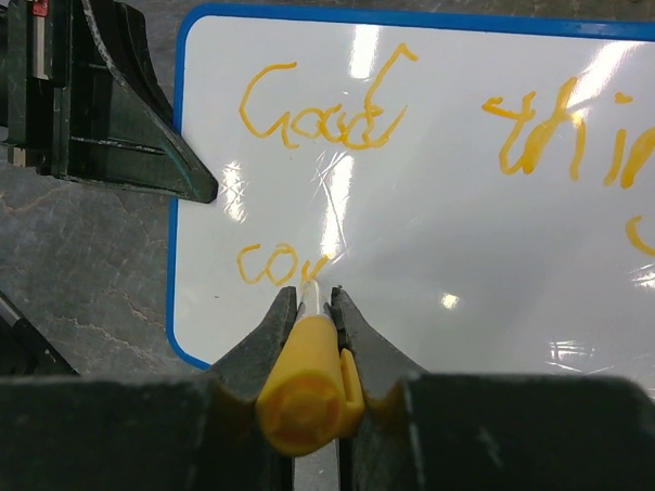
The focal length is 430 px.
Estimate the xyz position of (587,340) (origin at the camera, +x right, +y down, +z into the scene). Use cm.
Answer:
(10.6, 3.9, 17.3)

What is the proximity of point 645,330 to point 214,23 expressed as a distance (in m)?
0.238

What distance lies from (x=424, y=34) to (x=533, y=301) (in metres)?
0.121

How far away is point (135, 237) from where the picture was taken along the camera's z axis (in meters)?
0.357

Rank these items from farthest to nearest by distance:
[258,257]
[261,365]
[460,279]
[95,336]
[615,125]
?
1. [95,336]
2. [258,257]
3. [460,279]
4. [615,125]
5. [261,365]

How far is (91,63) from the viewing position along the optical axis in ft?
0.713

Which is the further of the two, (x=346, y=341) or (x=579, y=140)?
(x=579, y=140)

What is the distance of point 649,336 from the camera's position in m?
0.165

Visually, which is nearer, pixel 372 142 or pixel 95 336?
pixel 372 142

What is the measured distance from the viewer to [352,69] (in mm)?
191

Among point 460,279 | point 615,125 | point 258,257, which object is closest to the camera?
point 615,125

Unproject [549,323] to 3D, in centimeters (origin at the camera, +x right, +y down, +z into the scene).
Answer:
(9.3, 3.3, 17.7)

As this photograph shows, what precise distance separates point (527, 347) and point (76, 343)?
32.8 centimetres

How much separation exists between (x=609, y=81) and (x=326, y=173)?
0.118 metres

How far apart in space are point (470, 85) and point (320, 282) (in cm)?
11.4

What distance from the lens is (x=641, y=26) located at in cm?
15.0

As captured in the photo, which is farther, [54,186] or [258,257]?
[54,186]

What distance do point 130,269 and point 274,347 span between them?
0.294 metres

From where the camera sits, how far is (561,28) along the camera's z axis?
159 mm

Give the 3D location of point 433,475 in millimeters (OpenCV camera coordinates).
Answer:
(8, 18, 32)

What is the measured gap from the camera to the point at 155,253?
34.5 cm

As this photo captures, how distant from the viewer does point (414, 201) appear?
7.51 inches

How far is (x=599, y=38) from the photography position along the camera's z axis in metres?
0.155
